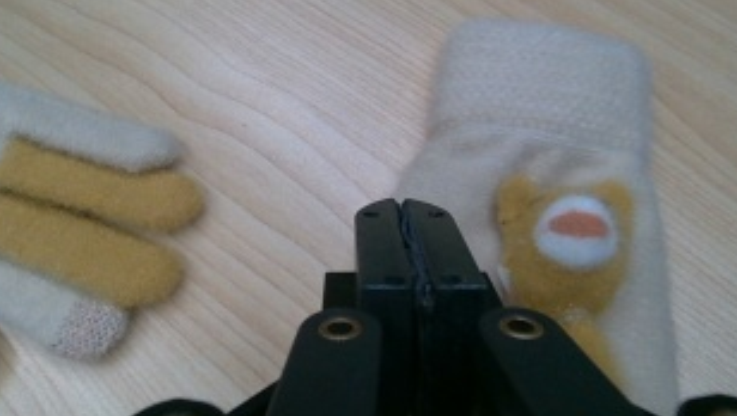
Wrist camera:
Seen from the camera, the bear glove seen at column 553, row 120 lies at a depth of 17.2 centimetres.
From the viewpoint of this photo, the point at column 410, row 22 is 21.0 centimetres away.
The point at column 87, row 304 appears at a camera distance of 15.4 centimetres.
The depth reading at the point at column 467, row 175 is 16.6 centimetres.
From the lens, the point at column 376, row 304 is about 7.7 centimetres away.
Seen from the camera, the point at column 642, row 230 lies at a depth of 16.9 centimetres.
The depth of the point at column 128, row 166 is 17.0 centimetres.
